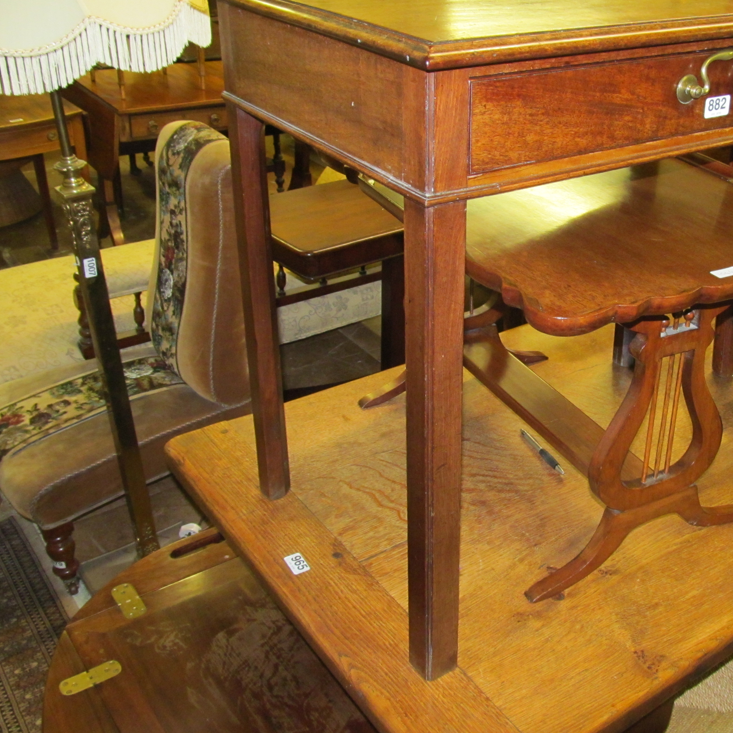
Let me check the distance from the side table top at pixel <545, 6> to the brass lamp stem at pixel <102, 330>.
3.3 ft.
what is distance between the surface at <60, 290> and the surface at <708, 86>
6.8 ft.
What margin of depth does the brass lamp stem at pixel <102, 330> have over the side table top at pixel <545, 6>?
1.7 ft.
